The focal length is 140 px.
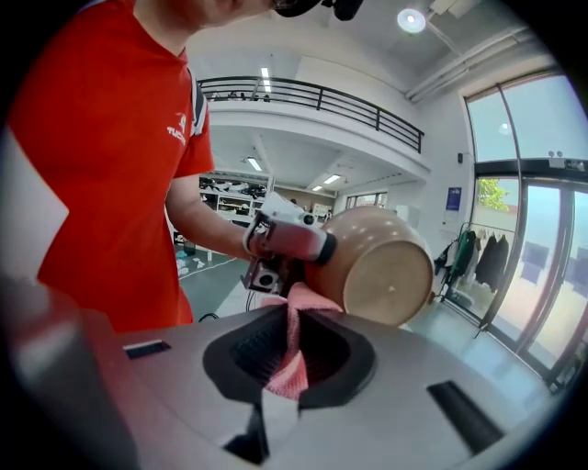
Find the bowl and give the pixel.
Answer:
(387, 267)

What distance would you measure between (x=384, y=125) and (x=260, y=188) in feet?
9.391

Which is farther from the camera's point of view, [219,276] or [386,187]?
[386,187]

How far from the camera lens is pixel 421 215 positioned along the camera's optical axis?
2344mm

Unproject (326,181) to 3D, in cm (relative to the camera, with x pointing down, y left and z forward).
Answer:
(-181.2, -98.1, 434.7)

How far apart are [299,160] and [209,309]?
155.10 inches

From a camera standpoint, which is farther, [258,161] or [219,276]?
[258,161]

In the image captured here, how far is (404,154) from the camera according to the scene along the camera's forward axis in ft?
6.836

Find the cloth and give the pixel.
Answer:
(290, 359)

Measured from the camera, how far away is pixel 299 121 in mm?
1956

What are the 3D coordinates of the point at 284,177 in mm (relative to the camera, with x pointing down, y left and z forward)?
(-2342, 508, 5281)

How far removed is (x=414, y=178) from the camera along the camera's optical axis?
7.913 feet

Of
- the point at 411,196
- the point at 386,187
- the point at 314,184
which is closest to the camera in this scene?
the point at 411,196

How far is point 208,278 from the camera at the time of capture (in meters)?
1.658

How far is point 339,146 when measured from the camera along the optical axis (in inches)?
85.58

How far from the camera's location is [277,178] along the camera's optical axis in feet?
17.194

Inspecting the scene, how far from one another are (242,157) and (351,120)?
3.299m

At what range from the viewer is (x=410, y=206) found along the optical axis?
242.3cm

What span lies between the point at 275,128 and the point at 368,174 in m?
3.006
